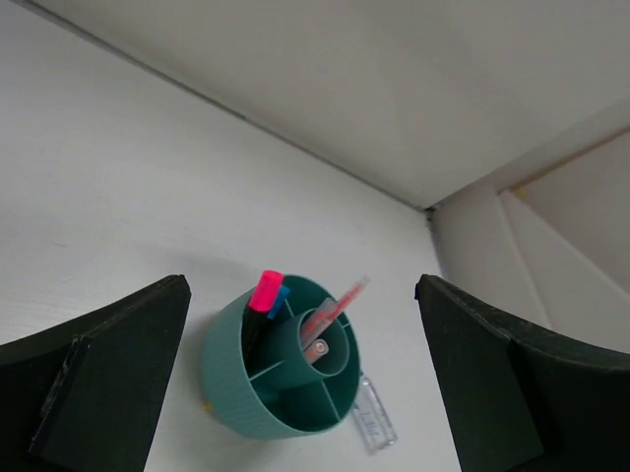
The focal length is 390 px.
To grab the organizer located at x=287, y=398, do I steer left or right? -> It's left for the organizer.
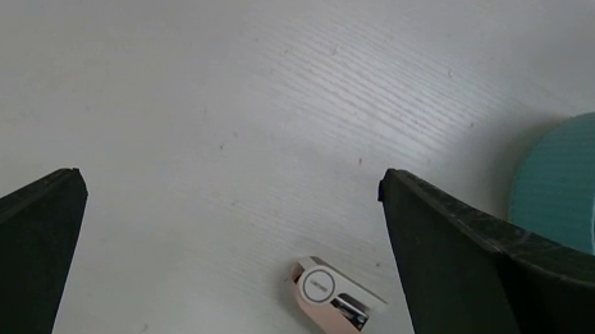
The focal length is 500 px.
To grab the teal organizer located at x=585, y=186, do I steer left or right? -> It's right for the teal organizer.
